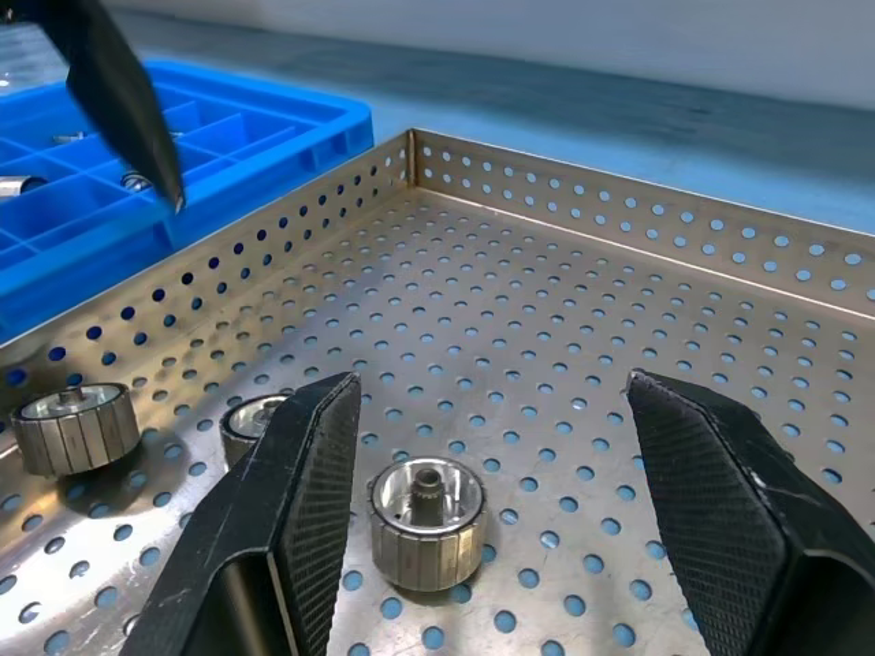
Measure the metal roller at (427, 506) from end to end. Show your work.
True size ≈ 3.7 cm
Endpoints: (427, 458), (427, 591)
Apparent size = 591 − 458 = 133 px
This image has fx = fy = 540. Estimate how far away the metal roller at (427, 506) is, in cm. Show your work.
Depth = focal length × true size ÷ apparent size = 540 × 3.7 ÷ 133 = 15.0 cm
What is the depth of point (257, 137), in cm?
37.3
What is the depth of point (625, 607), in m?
0.153
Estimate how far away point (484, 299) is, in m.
0.264
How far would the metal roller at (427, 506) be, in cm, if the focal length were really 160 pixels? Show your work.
Depth = focal length × true size ÷ apparent size = 160 × 3.7 ÷ 133 = 4.5 cm
